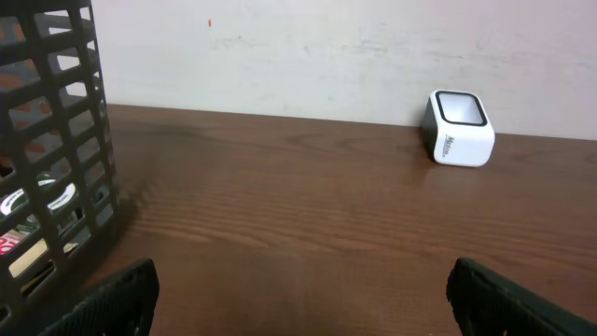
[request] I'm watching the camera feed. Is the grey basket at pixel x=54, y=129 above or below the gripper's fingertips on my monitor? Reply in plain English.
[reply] The grey basket at pixel x=54, y=129 appears above the gripper's fingertips in the image.
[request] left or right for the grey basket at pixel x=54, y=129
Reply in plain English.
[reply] Left, that's it.
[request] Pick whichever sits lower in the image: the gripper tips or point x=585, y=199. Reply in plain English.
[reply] In the image, the gripper tips appear lower than point x=585, y=199.
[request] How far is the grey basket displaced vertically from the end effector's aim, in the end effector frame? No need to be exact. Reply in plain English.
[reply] Just 7 millimeters up.
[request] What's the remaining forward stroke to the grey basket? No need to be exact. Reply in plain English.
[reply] About 121 millimeters, forward only.
